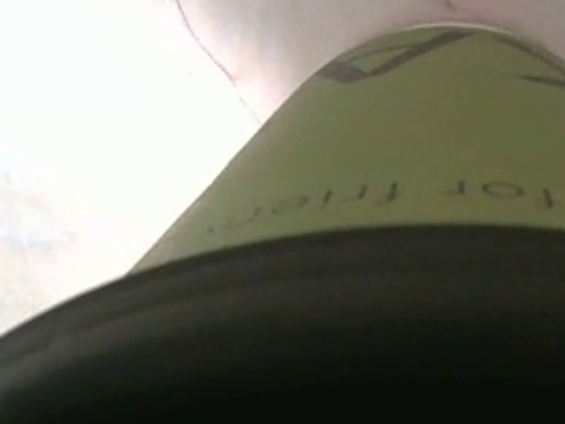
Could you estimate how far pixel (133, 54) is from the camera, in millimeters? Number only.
151
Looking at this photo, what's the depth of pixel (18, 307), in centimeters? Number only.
18.0
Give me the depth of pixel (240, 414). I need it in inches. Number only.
2.1
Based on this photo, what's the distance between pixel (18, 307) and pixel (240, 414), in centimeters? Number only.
13.7
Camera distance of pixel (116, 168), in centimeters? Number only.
16.2
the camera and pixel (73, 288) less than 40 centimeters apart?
Yep.
